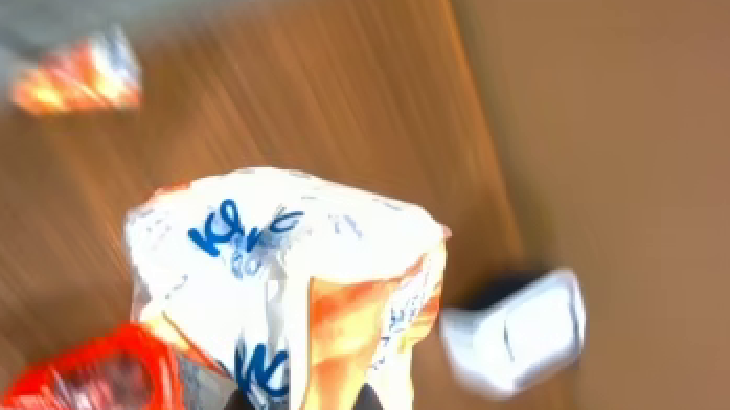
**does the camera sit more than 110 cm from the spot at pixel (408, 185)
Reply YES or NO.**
NO.

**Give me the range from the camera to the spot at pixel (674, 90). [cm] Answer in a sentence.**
From the lens, the spot at pixel (674, 90) is about 54.5 cm away.

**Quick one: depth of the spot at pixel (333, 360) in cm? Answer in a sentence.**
The scene depth at the spot at pixel (333, 360) is 7.8 cm.

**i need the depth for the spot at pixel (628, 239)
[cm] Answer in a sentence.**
In camera coordinates, the spot at pixel (628, 239) has a depth of 66.9 cm.

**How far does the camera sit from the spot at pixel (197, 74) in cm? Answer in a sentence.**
The spot at pixel (197, 74) sits 48.7 cm from the camera.

